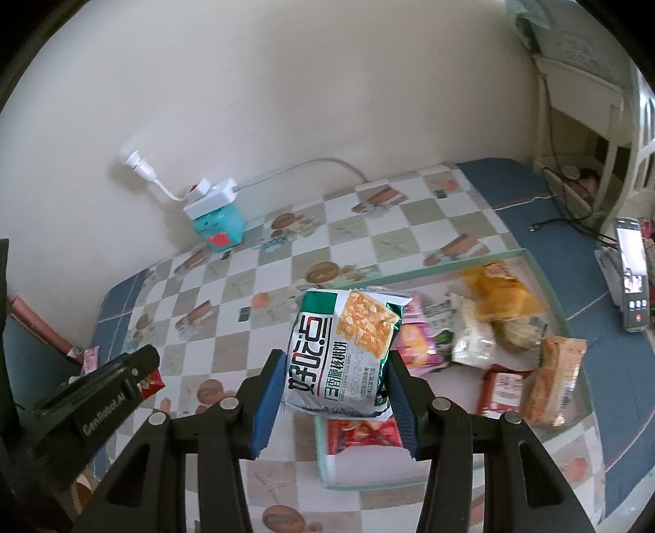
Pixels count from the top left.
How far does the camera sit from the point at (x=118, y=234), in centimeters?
~48.4 cm.
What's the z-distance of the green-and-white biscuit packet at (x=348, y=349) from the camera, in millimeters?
~117 mm.
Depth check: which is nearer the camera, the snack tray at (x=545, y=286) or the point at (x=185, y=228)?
The snack tray at (x=545, y=286).
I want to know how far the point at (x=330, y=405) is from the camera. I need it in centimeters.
~11.1 cm.
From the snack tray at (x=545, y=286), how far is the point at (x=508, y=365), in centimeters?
~11.3 cm.
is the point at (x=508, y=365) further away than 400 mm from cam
No.
